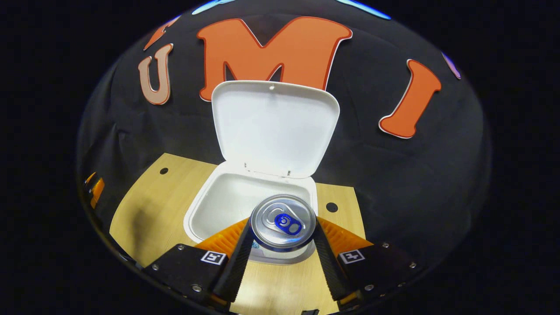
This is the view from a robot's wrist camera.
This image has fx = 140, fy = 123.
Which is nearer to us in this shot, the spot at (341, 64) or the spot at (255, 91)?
the spot at (255, 91)
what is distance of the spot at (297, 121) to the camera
0.190 m
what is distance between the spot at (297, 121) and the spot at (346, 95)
0.178 m
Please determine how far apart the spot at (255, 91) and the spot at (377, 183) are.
0.558 m
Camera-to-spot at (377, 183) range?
0.462 m
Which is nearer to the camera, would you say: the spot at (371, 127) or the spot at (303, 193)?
the spot at (303, 193)
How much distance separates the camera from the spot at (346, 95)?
0.260 m
